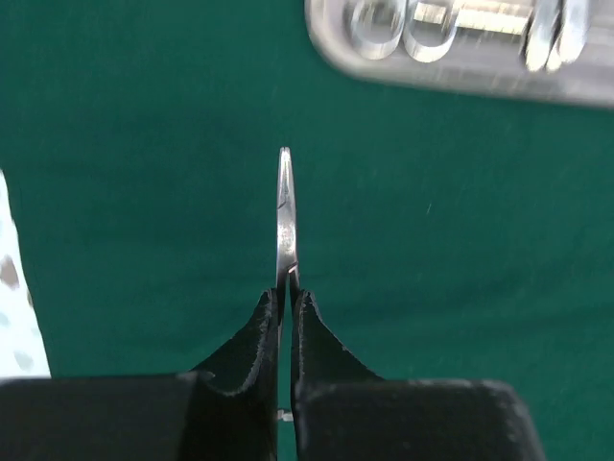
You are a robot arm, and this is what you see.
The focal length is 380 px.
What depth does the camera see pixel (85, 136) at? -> Roughly 209 mm.
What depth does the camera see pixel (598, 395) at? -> Roughly 264 mm.
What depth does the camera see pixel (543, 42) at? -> Roughly 195 mm.
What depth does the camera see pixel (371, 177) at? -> Roughly 217 mm.
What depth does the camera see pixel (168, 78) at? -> Roughly 200 mm.
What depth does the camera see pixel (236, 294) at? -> Roughly 239 mm.
